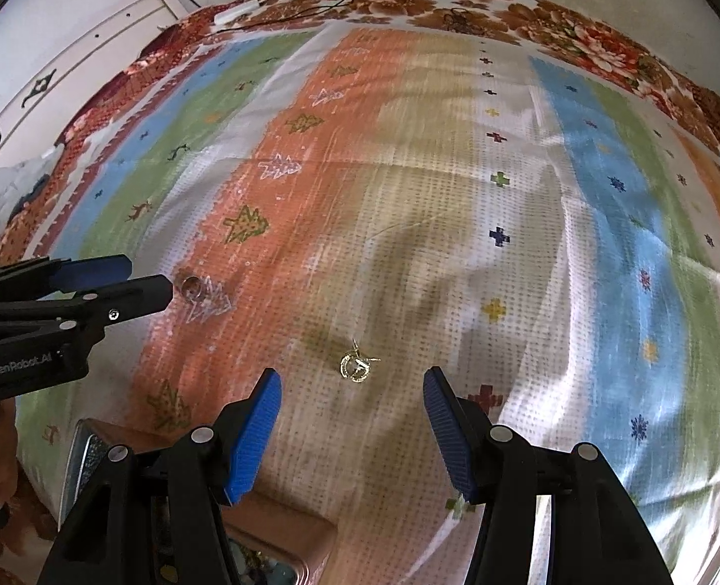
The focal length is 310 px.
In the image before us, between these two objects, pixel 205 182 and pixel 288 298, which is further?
pixel 205 182

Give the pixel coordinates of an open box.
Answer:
(303, 570)

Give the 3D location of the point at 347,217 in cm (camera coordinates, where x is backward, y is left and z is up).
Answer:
(-22.2, 0.9, 5.5)

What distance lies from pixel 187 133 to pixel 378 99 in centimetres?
23.7

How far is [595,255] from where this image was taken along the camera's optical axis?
0.600ft

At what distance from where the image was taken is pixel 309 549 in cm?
9.4

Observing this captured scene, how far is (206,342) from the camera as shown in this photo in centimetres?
18.6

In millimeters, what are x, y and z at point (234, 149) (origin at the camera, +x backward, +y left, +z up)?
(-276, 129, 149)

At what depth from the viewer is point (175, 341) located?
0.620ft

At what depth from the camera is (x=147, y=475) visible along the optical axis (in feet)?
0.185

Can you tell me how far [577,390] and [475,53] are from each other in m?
0.482

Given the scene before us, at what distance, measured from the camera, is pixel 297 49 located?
0.389 m

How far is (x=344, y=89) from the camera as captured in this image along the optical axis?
30.9cm

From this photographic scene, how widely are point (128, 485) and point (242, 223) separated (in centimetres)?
21.3

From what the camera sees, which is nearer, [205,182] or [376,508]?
[376,508]

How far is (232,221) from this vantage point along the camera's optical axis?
0.233 metres

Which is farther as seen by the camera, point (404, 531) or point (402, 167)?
point (402, 167)

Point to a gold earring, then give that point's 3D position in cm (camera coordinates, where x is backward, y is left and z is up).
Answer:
(356, 366), at (-17.4, 0.2, -4.2)

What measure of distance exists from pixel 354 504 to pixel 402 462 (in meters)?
0.036
